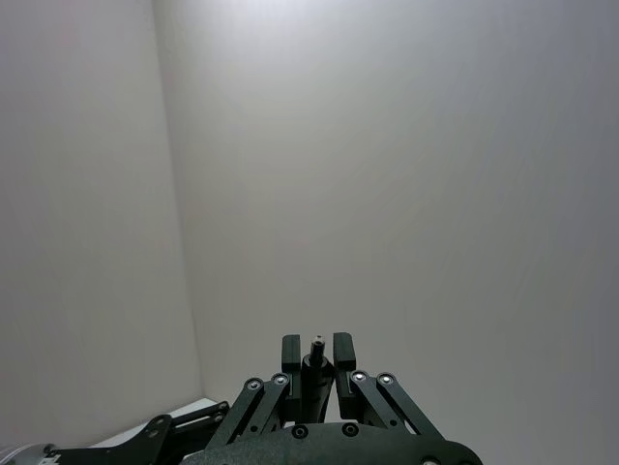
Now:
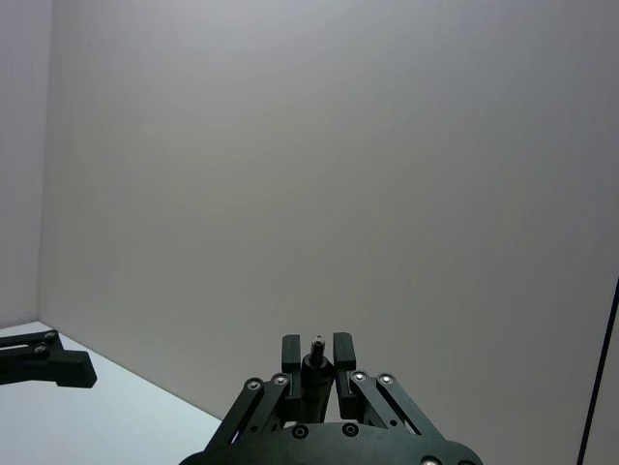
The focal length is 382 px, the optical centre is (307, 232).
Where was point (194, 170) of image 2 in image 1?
[299, 239]
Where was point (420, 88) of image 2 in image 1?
[489, 104]
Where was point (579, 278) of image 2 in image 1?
out of view
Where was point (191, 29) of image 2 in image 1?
[268, 121]
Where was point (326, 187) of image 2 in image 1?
[423, 223]
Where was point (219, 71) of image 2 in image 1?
[299, 147]
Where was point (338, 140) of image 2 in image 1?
[423, 176]
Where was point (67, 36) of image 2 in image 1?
[178, 158]
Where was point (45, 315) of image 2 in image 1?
[205, 393]
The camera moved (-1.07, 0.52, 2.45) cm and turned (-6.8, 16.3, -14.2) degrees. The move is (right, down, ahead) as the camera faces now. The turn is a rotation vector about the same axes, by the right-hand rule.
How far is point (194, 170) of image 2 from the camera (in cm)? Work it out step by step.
In image 1: (299, 239)
Lens distortion: small
With the camera's turn undone = (299, 239) rotated by (6.8, -16.3, 14.2) degrees = (191, 177)
Parallax in y = 177 - 170 = 7 px, too small to triangulate
Estimated depth ≈ 56.6 cm
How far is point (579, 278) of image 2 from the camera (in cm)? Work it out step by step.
In image 1: out of view, so can't triangulate
Estimated depth ≈ 34.9 cm
